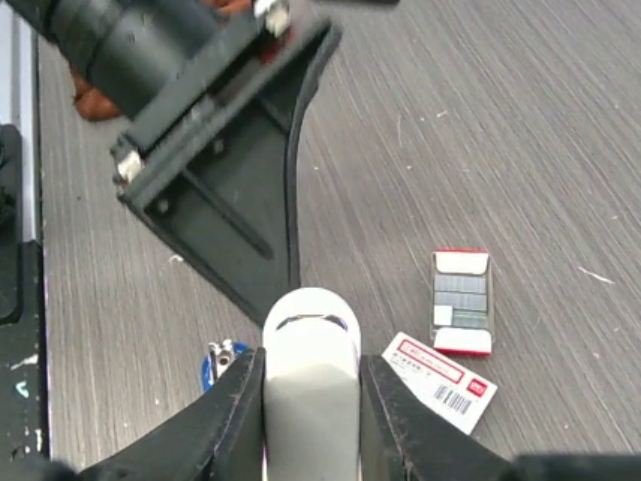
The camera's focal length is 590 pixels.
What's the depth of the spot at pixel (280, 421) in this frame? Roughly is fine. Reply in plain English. The distance from the camera to the spot at pixel (280, 421) is 125 millimetres.
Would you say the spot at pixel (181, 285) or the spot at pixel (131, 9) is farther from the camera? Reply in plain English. Of the two, the spot at pixel (181, 285) and the spot at pixel (131, 9), the farther is the spot at pixel (181, 285).
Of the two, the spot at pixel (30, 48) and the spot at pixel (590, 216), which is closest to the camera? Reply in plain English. Between the spot at pixel (30, 48) and the spot at pixel (590, 216), the one more in the foreground is the spot at pixel (590, 216).
